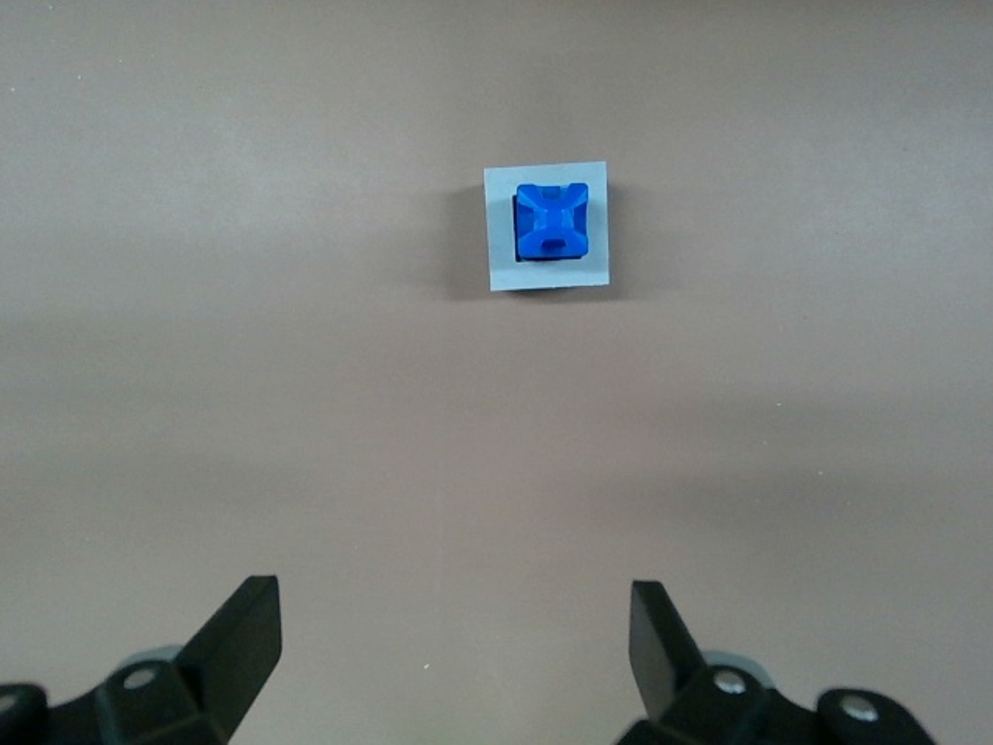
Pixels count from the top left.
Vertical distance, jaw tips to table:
15.7 in
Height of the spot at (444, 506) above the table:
0.0 in
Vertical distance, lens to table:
21.3 in
